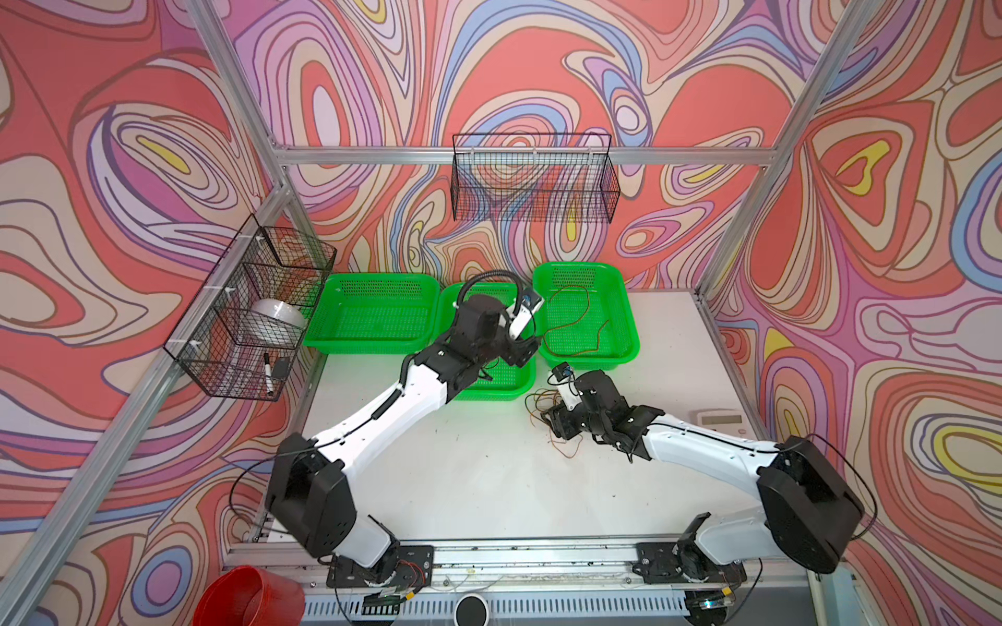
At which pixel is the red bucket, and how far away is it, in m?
(261, 592), 0.594 m
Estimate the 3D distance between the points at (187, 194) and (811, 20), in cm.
122.8
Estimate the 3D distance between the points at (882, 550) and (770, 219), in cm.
74.7
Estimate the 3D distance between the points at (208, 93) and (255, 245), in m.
0.292
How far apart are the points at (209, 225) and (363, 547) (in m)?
0.652
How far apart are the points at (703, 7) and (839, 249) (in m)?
0.548
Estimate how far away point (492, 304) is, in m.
0.606
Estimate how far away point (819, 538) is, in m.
0.420
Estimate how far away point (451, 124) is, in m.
0.891
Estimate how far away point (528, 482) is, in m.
0.848
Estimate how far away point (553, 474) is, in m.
0.871
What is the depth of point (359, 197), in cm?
101.9
